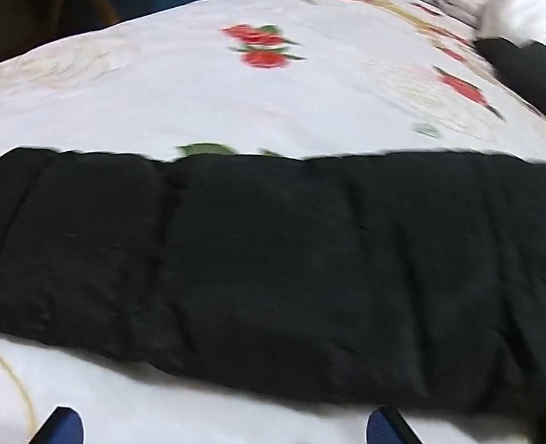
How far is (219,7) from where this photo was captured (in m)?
0.510

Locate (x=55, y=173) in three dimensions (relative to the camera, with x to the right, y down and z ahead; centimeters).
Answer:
(-9.2, -2.5, 14.1)

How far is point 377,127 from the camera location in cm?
31.5

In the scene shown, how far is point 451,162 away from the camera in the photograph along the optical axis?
0.175m

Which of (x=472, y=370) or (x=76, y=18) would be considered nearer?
(x=472, y=370)

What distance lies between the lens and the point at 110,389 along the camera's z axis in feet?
0.367

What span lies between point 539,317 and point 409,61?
0.482 meters

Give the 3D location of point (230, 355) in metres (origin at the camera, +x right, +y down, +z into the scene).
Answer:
(-0.014, 0.045, 0.119)

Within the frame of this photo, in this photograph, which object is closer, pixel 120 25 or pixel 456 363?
pixel 456 363

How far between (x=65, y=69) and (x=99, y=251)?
0.271m

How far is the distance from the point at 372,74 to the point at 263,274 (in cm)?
36.6

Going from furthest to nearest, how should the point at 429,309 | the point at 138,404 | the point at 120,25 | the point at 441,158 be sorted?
the point at 120,25 > the point at 441,158 > the point at 429,309 > the point at 138,404

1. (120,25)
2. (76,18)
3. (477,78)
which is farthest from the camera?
(76,18)

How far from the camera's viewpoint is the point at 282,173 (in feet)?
0.563

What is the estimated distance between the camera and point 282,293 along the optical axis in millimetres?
133

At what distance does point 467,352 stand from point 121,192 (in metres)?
0.151

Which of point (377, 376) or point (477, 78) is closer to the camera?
point (377, 376)

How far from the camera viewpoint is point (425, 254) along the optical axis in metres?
0.145

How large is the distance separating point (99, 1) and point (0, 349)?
0.903 metres

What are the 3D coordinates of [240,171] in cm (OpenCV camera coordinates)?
(-1.4, -2.3, 16.4)

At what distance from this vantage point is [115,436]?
100 millimetres

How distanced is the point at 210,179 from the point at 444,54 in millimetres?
679

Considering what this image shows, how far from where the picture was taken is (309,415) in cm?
12.7
